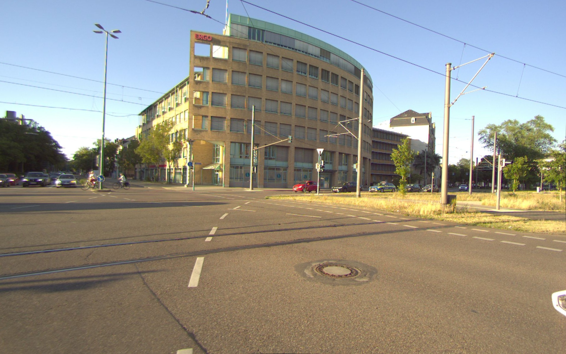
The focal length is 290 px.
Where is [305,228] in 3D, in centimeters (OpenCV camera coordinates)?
(59, 136, 828)

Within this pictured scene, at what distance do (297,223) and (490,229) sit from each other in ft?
20.5

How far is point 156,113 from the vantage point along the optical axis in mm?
74874

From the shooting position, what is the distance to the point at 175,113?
61300mm

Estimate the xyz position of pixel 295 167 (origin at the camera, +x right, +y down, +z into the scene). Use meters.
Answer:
(1.92, -2.14, 54.17)

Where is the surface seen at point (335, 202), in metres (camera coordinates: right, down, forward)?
(2.82, 1.25, 16.47)

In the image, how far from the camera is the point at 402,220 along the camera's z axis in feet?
34.9

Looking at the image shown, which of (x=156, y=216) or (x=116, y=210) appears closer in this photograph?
(x=156, y=216)

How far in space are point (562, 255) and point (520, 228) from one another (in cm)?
412

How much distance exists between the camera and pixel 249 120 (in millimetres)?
45881

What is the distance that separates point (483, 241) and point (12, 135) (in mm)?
86555

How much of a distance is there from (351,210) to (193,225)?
7.25m

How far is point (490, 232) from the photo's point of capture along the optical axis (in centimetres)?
875

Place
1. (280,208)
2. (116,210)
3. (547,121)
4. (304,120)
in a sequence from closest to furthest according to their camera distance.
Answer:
(116,210)
(280,208)
(304,120)
(547,121)

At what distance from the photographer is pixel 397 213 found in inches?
502

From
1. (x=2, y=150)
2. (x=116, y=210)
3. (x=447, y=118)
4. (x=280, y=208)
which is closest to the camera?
(x=116, y=210)

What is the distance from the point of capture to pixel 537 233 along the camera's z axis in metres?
8.77

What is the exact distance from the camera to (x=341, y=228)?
8573mm

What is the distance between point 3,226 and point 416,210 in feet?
48.7

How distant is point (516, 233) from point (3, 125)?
8866cm

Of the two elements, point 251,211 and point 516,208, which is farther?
point 516,208

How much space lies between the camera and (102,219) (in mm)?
8713
